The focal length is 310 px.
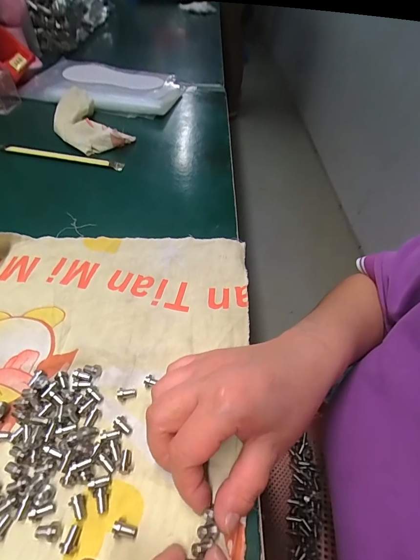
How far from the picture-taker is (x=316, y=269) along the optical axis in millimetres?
1844

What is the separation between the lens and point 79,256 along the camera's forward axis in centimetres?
33.3

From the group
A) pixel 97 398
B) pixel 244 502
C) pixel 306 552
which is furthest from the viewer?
pixel 306 552

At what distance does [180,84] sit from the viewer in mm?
730

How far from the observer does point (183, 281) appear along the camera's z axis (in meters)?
0.314

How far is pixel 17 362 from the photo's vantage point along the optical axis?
9.99 inches

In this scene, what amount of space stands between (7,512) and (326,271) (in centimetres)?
184.0

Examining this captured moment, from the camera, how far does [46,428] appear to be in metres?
0.220

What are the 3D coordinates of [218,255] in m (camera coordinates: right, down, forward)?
(0.009, -0.027, 0.336)

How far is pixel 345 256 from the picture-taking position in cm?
180.9

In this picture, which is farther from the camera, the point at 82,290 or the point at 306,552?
the point at 306,552

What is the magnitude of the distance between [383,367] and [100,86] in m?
0.671

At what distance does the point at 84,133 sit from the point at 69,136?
0.025m

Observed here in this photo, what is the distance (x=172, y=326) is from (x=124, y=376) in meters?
0.058

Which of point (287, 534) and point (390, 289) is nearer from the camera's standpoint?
point (390, 289)

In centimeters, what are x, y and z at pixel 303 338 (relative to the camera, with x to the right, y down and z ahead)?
(6.9, 4.3, 22.9)

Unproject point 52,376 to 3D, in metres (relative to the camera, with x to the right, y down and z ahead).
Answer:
(-0.123, 0.076, 0.243)

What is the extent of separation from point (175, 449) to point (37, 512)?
0.309 feet

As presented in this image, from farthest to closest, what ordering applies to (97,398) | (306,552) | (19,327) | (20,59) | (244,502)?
1. (20,59)
2. (306,552)
3. (19,327)
4. (97,398)
5. (244,502)

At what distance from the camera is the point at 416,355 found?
0.695ft

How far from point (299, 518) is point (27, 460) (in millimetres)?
304

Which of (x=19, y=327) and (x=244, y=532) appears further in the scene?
(x=19, y=327)

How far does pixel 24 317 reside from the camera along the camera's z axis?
282 millimetres
